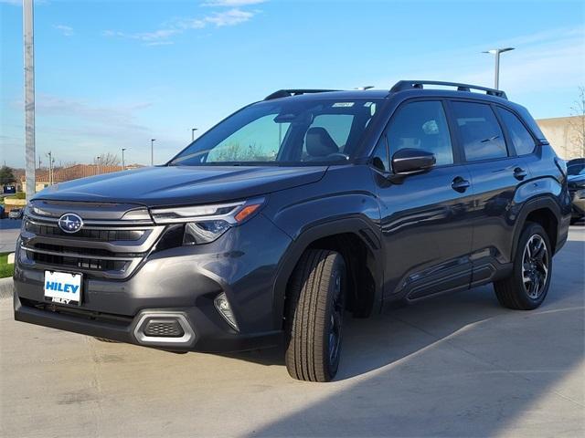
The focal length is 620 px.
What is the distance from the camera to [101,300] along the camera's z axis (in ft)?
10.5

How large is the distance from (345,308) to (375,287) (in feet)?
1.00

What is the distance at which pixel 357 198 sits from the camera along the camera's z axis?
3.77 metres

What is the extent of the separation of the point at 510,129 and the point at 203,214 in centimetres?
348

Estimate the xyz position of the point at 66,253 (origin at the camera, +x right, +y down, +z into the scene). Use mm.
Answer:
(-1230, 186, 3348)

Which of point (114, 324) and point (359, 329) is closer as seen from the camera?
point (114, 324)

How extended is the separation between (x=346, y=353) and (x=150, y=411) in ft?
4.96

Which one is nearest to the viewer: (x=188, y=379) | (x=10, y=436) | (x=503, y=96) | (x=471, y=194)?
(x=10, y=436)

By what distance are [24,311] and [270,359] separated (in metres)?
1.57

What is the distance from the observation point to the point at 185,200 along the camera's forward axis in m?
3.16

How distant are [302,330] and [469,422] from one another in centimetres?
100

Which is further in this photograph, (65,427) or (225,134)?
(225,134)

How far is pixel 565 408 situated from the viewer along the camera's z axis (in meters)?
3.40

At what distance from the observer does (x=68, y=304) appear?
10.8ft

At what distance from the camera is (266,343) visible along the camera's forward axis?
3309mm

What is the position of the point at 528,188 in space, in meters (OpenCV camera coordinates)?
(2.07, -0.27, 5.38)

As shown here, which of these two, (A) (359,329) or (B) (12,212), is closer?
(A) (359,329)

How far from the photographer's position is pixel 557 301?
6043 millimetres

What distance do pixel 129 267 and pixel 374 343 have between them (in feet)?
6.93

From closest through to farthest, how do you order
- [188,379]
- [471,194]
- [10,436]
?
[10,436], [188,379], [471,194]

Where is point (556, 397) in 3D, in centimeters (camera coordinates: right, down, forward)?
(152, 103, 356)

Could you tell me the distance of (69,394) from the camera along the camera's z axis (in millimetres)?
3568

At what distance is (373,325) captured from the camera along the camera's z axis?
198 inches
